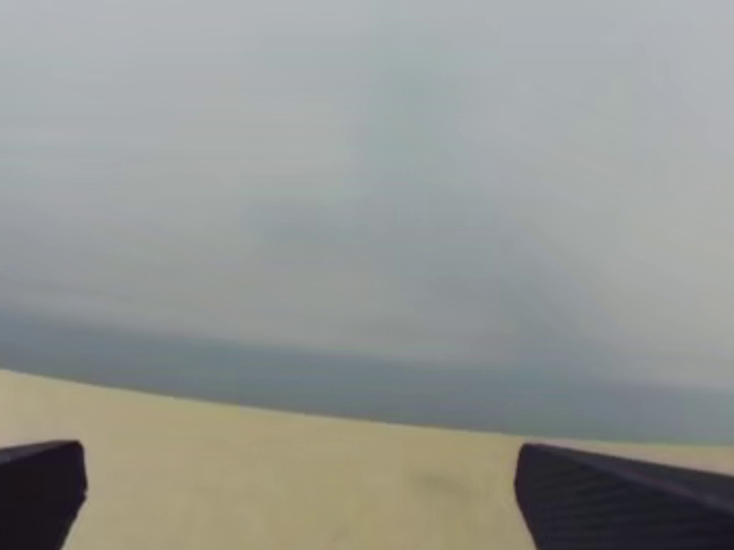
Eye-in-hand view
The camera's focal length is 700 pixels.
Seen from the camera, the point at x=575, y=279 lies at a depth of 490mm.
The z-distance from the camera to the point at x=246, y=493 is 367mm.
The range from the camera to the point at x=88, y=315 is 543mm.
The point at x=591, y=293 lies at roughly 497mm from the camera.
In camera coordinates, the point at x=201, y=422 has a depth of 400mm.
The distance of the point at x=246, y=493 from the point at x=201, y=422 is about 56mm.
